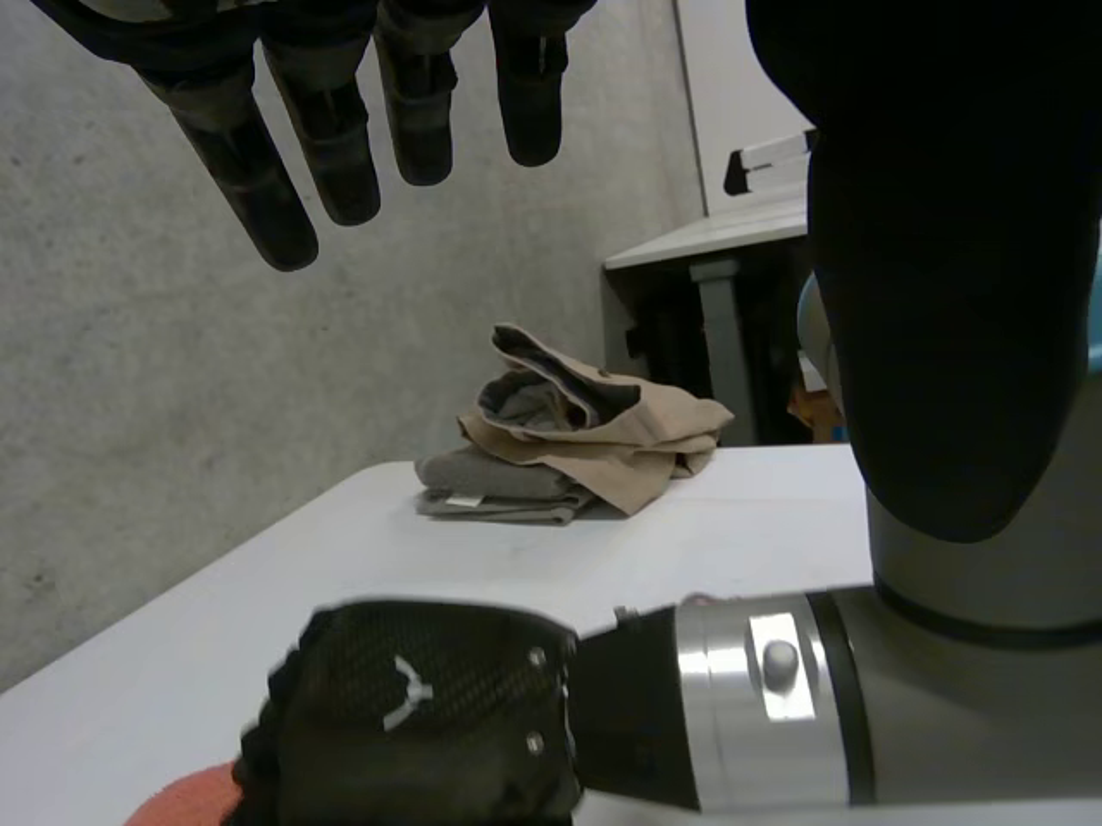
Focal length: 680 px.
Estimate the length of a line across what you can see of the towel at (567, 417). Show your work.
Physical span ~ 23.2 cm
Endpoints: (487, 386), (700, 469)
Span in the image = sqrt((700 - 487)**2 + (469 - 386)**2) = 229 px
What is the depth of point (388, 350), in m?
1.048
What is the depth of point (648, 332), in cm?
185.9
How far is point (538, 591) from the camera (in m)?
0.546
